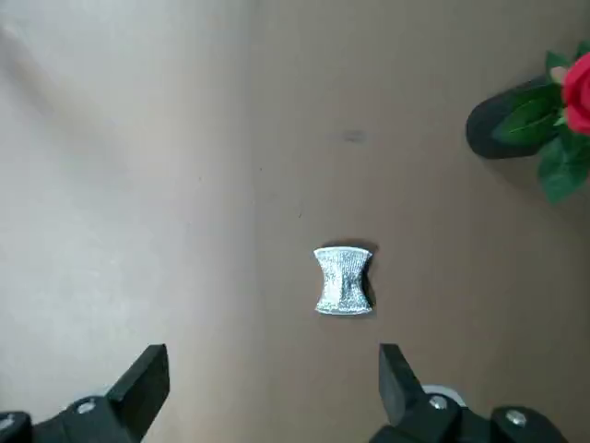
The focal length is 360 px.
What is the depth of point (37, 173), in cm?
61.2
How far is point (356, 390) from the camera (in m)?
0.633
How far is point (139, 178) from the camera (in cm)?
60.6
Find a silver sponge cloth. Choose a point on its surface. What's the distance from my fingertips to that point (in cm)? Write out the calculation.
Where the fingertips would meet: at (276, 348), depth ≈ 15.6 cm
Silver sponge cloth: at (343, 263), depth ≈ 59.0 cm
Ahead = object depth - fingertip depth = 59.0 - 15.6 = 43.4 cm
Right of the fingertips ≈ 8.6 cm
Down from the fingertips ≈ 1.2 cm
Distance = sqrt(ahead^2 + right^2 + down^2) = sqrt(43.4^2 + 8.6^2 + 1.2^2) = 44.3 cm
